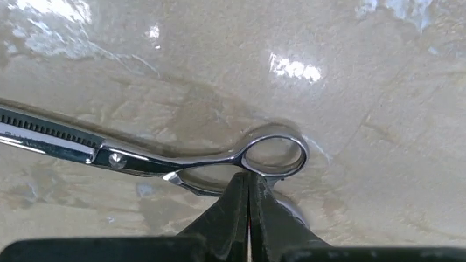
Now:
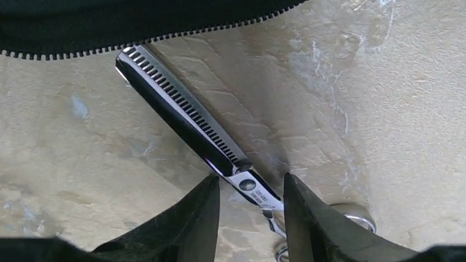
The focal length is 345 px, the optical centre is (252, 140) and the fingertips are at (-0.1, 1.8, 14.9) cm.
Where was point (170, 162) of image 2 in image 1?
[59, 191]
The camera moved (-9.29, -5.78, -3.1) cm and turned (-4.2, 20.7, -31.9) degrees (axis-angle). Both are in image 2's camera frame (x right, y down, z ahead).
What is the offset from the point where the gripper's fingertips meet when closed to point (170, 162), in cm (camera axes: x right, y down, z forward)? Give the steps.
Match in image 1: (59, 191)
Lens distortion: small
With the camera's turn undone = (59, 191) rotated by (4.2, -20.7, 31.9) degrees = (-141, -11)
Disparity in x = -141 - 170 = -311 px
Pixels from centre = -141 - 252 = -393 px
Depth = (focal length * move right - pixels from centre * move ahead) / disparity = (345 * (-9.29) - (-393) * (-3.1)) / (-311) = (-3205.05 - 1218.3) / (-311) = -4423.35 / (-311) = 14.2 cm
Right of the camera = (x - centre x) * depth / focal length = (170 - 252) * 14.2 / 345 = -3.4 cm
Down from the camera = (y - centre y) * depth / focal length = (162 - 140) * 14.2 / 345 = 0.9 cm
Offset = (right, down, depth) - fingertips = (-3.4, 0.9, 14.2) - (-0.1, 1.8, 14.9) = (-3.3, -0.9, -0.7) cm
Would the fingertips close on that exact spot? maybe
